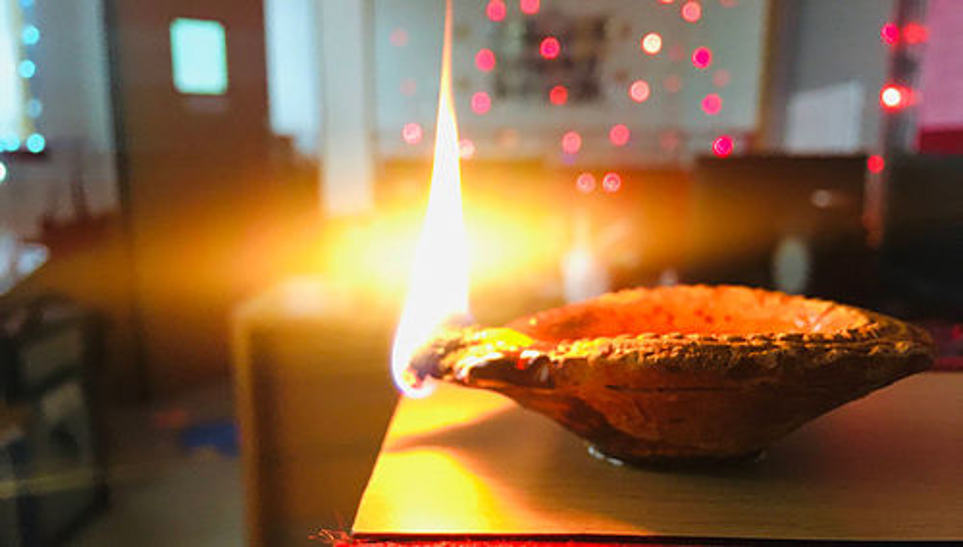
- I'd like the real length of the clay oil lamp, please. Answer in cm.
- 8.3 cm.
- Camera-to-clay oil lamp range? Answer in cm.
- 13.4 cm.
